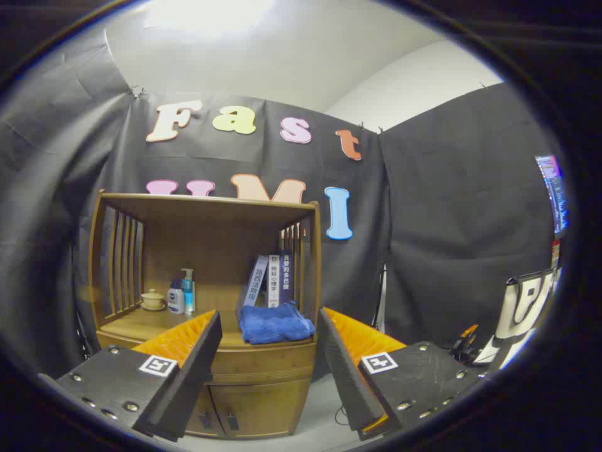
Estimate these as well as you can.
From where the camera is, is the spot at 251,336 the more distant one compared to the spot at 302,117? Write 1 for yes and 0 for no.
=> 0
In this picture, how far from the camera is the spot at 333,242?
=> 103.1 cm
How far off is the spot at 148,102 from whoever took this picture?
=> 77.1 cm
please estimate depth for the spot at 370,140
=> 136.2 cm
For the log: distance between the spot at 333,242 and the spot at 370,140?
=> 96.5 cm
